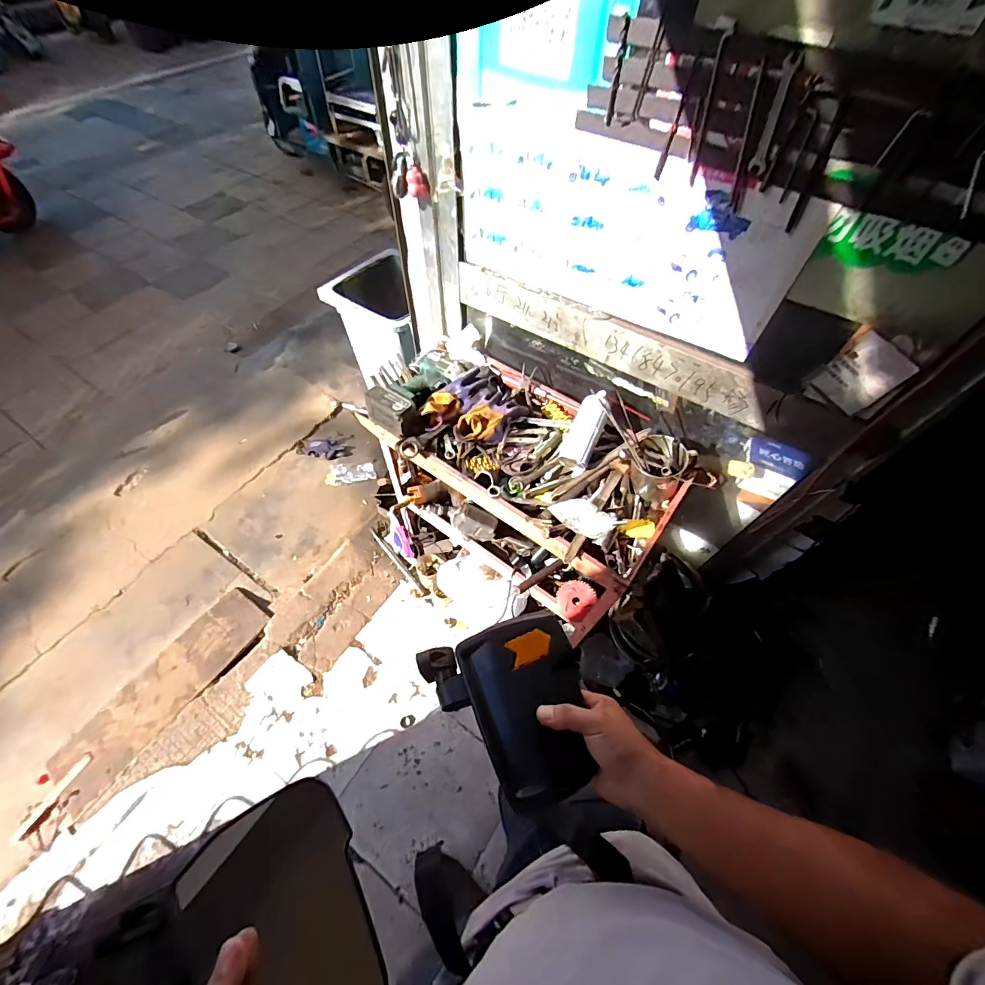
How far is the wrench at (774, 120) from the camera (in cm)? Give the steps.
Edge pixels: (797, 50), (752, 178)
True size parallel to the image plane ≈ 17.3 cm
Size in the image = √((797 − 752)² + (178 − 50)²) = 136 px
Focal length ≈ 430 px
Distance = focal length × true size / size in the image = 430 × 17.3 / 136 = 54.7 cm
